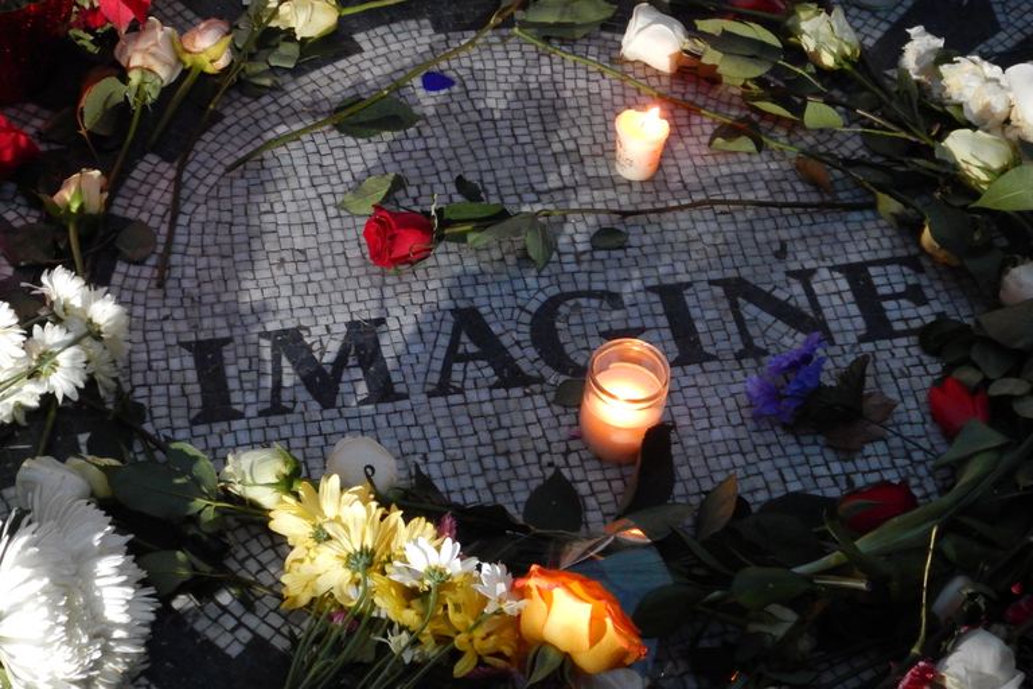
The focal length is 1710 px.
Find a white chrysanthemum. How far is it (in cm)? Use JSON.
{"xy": [431, 563], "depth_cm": 111.1}
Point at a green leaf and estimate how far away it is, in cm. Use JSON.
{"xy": [158, 490], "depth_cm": 127.1}
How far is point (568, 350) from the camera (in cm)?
148.7
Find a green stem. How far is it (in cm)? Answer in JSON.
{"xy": [128, 136], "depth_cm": 153.1}
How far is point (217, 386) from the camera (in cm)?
142.6
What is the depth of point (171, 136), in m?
1.58
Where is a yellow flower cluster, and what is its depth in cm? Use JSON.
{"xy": [385, 575], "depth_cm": 115.8}
